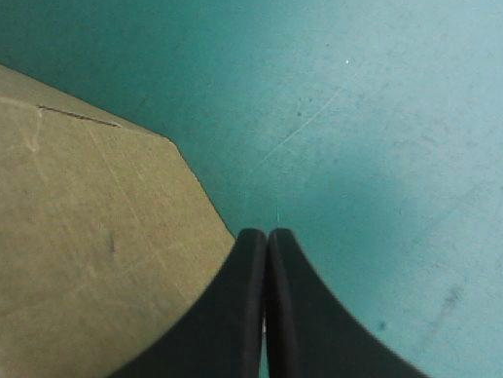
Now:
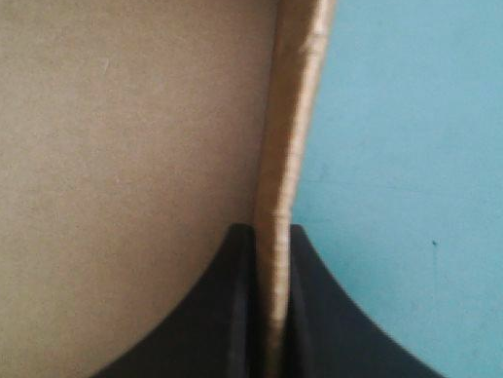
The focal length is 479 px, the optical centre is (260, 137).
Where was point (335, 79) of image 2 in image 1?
out of view
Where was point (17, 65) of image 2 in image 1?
out of view
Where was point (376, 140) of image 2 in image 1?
out of view
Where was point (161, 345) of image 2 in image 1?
on the gripper
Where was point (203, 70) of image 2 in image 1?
out of view
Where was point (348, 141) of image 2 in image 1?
out of view
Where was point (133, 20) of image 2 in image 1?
out of view
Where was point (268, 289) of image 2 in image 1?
on the gripper
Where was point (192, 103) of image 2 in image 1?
out of view
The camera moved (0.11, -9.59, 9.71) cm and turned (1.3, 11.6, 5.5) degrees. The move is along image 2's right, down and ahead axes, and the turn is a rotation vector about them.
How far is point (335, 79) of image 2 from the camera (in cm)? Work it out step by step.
Same point in image 1: out of view, so can't triangulate
Depth by eye: about 16.4 cm
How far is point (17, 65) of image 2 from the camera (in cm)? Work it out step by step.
Same point in image 1: out of view, so can't triangulate
Depth by eye: about 15.7 cm
